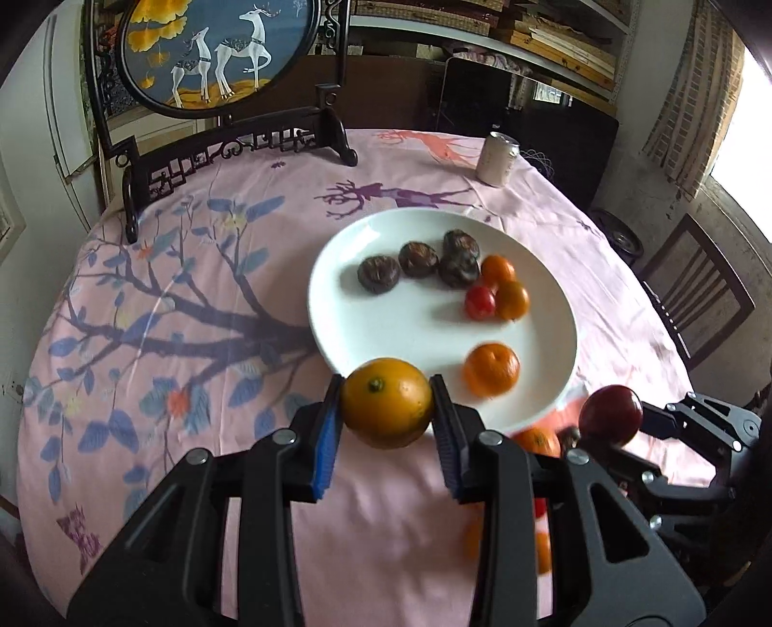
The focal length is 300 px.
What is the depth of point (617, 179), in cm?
109.9
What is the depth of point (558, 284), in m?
0.280
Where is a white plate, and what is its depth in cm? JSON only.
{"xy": [419, 323], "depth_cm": 26.3}
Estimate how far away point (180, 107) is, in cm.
26.9
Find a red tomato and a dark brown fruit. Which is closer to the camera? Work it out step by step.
Red tomato: pixel (481, 301), depth ≈ 25.5 cm
Dark brown fruit: pixel (419, 260), depth ≈ 28.4 cm
Comparison: 25.5 < 28.4
Closer: red tomato
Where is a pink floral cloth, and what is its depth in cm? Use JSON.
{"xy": [178, 340], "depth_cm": 22.5}
